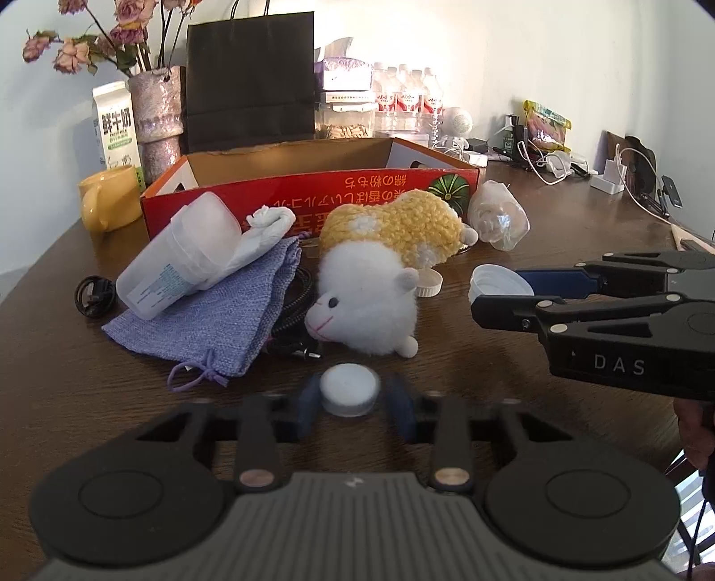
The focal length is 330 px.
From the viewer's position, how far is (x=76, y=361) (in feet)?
0.569

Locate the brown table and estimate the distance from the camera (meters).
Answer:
(495, 372), 0.182 meters

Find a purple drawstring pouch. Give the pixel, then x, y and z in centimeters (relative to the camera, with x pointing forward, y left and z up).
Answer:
(210, 322), at (17.3, 8.0, -1.3)

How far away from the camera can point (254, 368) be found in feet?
0.596

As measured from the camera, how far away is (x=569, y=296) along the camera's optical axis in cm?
16.8

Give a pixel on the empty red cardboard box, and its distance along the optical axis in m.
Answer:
[313, 196], 0.278 m

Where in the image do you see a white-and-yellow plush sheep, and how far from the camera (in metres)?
[380,263], 0.186 metres

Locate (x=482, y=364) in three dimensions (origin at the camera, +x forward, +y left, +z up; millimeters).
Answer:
(187, -76, -40)

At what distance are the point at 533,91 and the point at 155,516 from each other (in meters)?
1.118

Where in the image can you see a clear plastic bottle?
[178, 263]

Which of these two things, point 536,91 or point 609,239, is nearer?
point 609,239

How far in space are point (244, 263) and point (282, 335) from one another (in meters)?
0.047

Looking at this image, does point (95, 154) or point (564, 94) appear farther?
point (564, 94)

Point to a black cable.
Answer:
(91, 295)

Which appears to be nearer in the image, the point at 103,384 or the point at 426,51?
the point at 103,384

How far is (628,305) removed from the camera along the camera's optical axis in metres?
0.101

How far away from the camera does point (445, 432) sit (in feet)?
0.256

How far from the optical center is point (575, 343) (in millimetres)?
103

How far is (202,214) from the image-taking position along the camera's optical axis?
0.195 metres

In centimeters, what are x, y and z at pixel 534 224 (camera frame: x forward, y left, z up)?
(39.2, -23.9, 9.9)

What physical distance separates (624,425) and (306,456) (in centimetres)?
18.4

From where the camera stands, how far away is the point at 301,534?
45 mm

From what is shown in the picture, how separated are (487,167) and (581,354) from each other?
2.286ft
